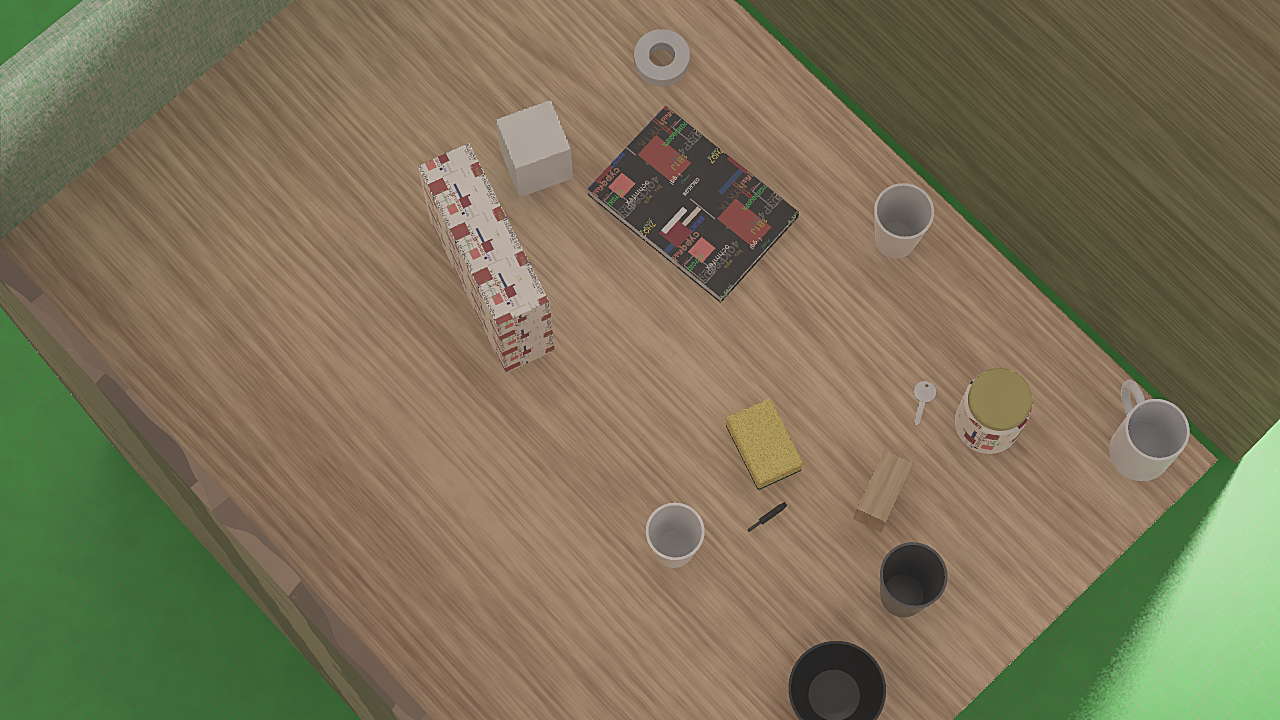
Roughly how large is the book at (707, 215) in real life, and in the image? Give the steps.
Physical size ≈ 21.1 cm
Edges: (625, 148), (760, 258)
Size in the image = √((760 - 625)² + (258 - 148)²) = 174 px
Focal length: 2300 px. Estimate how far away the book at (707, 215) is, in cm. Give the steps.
Distance from the camera = focal length × physical size / size in the image = 2300 × 21.1 / 174 = 278.9 cm
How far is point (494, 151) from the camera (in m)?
2.77
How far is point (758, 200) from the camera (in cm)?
273.5
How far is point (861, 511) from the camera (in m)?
2.59
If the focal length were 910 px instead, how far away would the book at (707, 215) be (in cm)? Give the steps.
Distance from the camera = focal length × physical size / size in the image = 910 × 21.1 / 174 = 110.4 cm
